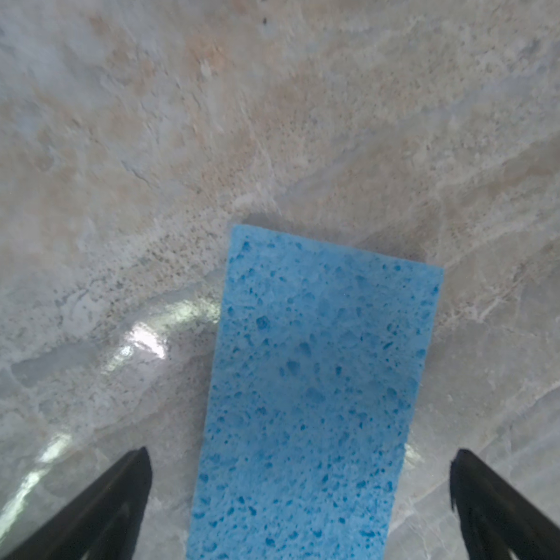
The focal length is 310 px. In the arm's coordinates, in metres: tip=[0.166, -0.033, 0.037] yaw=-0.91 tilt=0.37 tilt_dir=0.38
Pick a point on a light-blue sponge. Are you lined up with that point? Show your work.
Light-blue sponge: at (319, 388)
Going straight down, the gripper lands at: (291, 437)
Error right in the picture: about 0.009 m
Error up in the picture: about 0.017 m
Picture right, in the arm's axes = (cos(yaw), sin(yaw)) = (cos(-0.91), sin(-0.91)) = (0.614, -0.790)
Picture up, in the arm's axes = (-sin(yaw), cos(yaw)) = (0.790, 0.614)
Move = error right * picture right + error up * picture up = 0.009 * (0.614, -0.790) + 0.017 * (0.790, 0.614) = (0.019, 0.003) m
Target = tip + move = (0.166, -0.033) + (0.019, 0.003) = (0.185, -0.030) m
Length of the move = sqrt(0.019^2 + 0.003^2) = 0.019 m
Lined up (within 0.02 m)? 0.019 < 0.02, so yes
